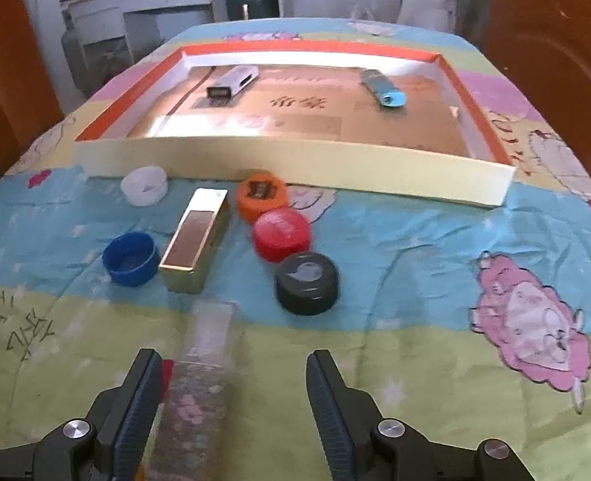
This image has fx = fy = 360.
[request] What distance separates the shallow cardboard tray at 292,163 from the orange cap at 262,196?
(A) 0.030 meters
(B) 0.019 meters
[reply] A
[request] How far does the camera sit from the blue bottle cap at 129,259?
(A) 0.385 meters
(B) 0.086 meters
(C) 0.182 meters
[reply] C
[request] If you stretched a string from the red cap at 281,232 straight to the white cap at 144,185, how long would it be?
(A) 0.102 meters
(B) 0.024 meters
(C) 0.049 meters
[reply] A
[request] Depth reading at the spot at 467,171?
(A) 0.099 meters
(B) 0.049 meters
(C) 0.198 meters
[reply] C
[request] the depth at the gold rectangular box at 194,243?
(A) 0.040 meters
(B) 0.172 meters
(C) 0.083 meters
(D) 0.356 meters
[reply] B
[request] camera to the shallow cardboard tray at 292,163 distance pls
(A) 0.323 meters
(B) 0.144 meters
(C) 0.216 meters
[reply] C
